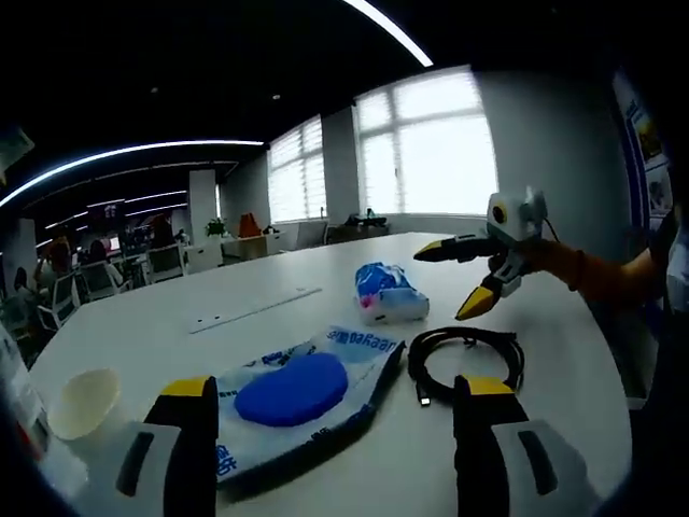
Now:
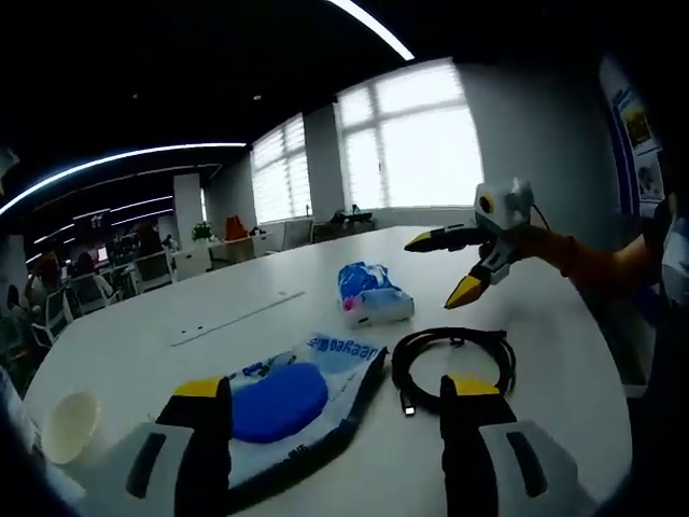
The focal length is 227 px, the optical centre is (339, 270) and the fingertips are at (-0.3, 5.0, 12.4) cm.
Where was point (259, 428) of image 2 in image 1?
[280, 412]
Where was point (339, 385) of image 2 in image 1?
[359, 373]
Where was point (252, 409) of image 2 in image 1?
[272, 395]
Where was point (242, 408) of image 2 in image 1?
[262, 394]
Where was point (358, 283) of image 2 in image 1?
[376, 282]
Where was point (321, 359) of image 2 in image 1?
[341, 350]
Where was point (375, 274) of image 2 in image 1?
[393, 274]
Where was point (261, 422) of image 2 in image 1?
[281, 407]
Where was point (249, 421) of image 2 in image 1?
[268, 406]
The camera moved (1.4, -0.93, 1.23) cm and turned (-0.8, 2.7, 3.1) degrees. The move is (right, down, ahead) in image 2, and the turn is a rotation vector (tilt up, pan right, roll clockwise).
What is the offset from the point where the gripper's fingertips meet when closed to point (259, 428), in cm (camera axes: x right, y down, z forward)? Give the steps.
Same point in image 1: (280, 412)
Lens distortion: too large to triangulate
Estimated depth ≈ 13.1 cm
Right of the camera ≈ -5.9 cm
Down from the camera ≈ 11.7 cm
From the fingertips = (right, down, depth) - fingertips = (-5.9, 11.7, 13.1) - (-0.3, 5.0, 12.4) = (-5.6, 6.7, 0.7) cm
Is that point where the fingertips would close? no
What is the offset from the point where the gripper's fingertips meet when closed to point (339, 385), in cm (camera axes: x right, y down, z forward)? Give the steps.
Same point in image 1: (359, 373)
Lens distortion: too large to triangulate
Estimated depth ≈ 17.6 cm
Right of the camera ≈ 0.0 cm
Down from the camera ≈ 9.7 cm
From the fingertips = (right, down, depth) - fingertips = (0.0, 9.7, 17.6) - (-0.3, 5.0, 12.4) = (0.3, 4.7, 5.2) cm
Is that point where the fingertips would close? no
